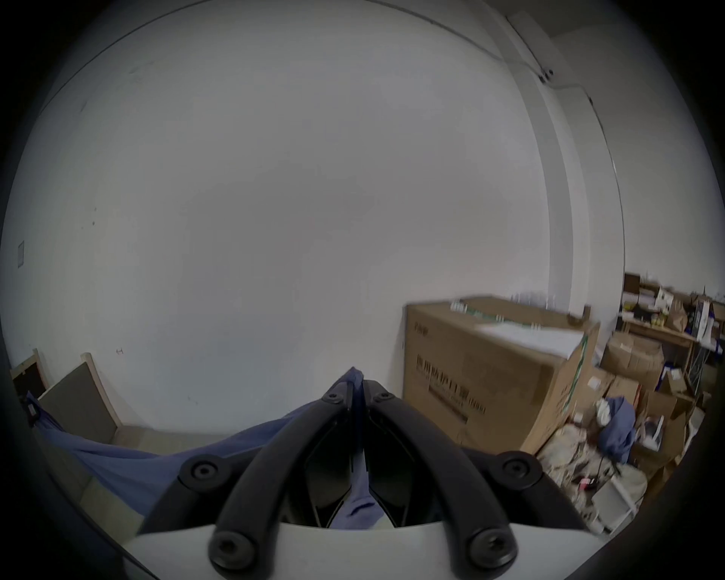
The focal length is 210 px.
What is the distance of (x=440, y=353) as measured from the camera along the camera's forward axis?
1.972 feet

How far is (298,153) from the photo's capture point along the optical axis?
64.1cm

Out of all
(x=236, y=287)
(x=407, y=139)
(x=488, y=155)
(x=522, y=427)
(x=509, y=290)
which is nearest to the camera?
(x=522, y=427)

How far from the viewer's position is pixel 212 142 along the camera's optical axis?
0.512 meters

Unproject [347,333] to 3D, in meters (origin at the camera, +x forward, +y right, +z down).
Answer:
(0.834, -0.061, 0.170)

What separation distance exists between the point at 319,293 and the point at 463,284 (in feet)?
2.275

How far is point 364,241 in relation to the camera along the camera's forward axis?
2.592 ft

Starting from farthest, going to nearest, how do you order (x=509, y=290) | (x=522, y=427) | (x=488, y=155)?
(x=509, y=290)
(x=488, y=155)
(x=522, y=427)

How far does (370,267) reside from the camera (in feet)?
2.682

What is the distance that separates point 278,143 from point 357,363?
2.999ft

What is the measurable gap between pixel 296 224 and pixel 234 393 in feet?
2.264

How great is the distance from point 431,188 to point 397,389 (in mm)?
912

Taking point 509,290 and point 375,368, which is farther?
point 509,290

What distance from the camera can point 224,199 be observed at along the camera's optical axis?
0.582 m

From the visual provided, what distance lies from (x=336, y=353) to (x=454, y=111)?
131.0cm

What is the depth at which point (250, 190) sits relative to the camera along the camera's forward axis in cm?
61.0

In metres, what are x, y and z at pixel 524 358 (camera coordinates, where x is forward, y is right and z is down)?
(0.344, 0.331, 0.140)

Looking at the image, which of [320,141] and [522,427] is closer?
[522,427]

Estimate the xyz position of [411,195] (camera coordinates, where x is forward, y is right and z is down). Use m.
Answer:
(0.816, 0.203, -0.391)

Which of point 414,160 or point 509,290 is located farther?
point 509,290

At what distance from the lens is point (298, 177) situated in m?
0.660

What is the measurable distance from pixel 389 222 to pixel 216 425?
1.132 meters

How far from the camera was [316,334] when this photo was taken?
31.07 inches
